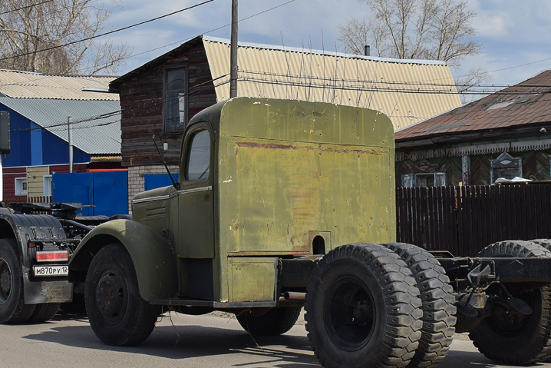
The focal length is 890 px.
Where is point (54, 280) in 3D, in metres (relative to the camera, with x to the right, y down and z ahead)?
(-3.00, 1.32, 12.01)

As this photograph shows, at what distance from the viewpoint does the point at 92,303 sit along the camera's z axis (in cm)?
1037

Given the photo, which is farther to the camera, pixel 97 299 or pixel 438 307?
pixel 97 299

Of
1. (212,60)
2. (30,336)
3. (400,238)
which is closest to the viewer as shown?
(30,336)

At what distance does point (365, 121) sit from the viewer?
9.95m

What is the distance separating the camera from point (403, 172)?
89.4 feet

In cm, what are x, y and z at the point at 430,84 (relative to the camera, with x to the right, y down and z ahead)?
(652, -420, 3812)

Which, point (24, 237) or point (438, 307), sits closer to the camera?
point (438, 307)

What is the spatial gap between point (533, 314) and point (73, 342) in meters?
5.26

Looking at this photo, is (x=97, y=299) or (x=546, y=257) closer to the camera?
(x=546, y=257)

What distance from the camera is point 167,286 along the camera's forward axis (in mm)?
9610

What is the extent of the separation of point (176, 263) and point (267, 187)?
1.41 meters

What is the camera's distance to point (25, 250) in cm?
1187

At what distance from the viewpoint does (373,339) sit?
7.49 m

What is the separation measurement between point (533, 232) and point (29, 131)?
30.3 meters

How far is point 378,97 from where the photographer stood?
35.6 metres

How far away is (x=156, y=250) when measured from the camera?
31.9 ft

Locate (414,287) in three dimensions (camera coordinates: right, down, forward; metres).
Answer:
(1.13, 0.84, 7.43)

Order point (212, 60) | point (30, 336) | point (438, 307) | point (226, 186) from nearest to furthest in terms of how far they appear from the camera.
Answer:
1. point (438, 307)
2. point (226, 186)
3. point (30, 336)
4. point (212, 60)

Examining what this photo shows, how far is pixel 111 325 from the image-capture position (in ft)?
33.2

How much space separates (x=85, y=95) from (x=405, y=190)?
99.2ft

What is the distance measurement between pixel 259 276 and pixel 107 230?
6.89 ft

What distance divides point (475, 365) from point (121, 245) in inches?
158
